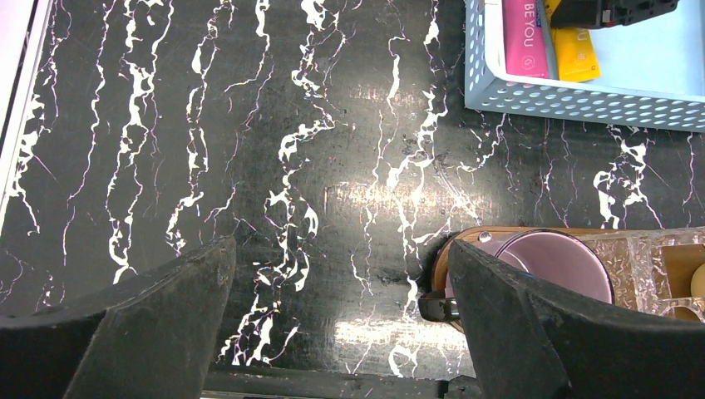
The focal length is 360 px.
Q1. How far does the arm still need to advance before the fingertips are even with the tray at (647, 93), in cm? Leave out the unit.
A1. 17.4

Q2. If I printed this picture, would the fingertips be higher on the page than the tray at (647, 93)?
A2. No

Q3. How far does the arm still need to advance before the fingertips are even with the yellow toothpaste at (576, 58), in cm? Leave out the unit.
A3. 26.1

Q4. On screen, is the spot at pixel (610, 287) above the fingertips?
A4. No

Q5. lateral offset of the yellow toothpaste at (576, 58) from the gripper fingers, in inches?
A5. 9.3 right

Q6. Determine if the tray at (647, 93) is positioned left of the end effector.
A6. No

